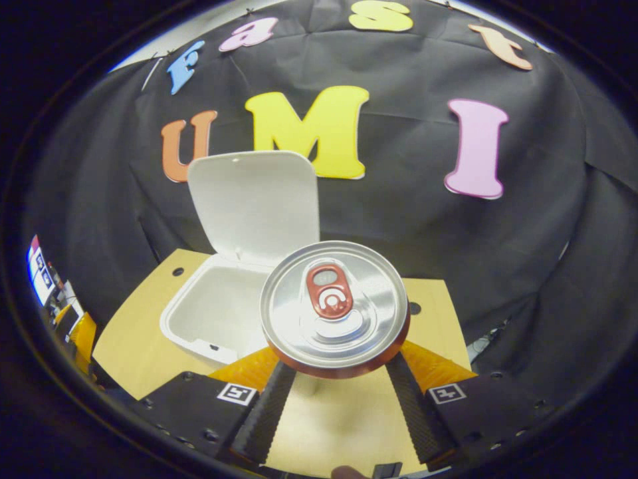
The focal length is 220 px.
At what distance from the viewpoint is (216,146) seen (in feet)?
1.888

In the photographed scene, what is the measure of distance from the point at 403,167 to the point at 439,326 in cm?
49.2

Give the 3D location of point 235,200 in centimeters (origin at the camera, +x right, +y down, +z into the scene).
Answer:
(-11.0, -5.8, 25.8)

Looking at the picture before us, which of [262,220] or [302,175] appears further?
[262,220]

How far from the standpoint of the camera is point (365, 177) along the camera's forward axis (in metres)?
0.514

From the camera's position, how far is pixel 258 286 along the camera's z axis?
336mm

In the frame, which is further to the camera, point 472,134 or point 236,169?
point 472,134

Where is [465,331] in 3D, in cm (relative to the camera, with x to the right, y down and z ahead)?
(61.5, 44.8, 66.2)

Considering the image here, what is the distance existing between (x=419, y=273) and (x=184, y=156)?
96.9 centimetres

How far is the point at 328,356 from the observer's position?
80mm

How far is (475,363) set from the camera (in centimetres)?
72.9

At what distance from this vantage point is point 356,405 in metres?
0.300

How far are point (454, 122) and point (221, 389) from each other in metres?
0.618

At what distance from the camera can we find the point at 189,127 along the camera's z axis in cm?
55.7

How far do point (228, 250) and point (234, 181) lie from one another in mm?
134

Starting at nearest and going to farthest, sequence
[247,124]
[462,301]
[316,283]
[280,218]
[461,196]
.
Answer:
[316,283] < [280,218] < [461,196] < [247,124] < [462,301]

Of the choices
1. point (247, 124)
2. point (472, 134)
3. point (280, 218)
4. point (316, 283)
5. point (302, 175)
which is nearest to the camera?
point (316, 283)

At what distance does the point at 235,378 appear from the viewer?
0.079m

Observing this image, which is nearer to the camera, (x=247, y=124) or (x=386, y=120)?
(x=386, y=120)

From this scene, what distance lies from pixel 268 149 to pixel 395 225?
0.434 m

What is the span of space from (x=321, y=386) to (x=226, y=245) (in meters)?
0.376

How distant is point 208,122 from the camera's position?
0.540m

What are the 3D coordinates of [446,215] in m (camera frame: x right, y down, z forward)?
(0.337, -0.075, 0.486)
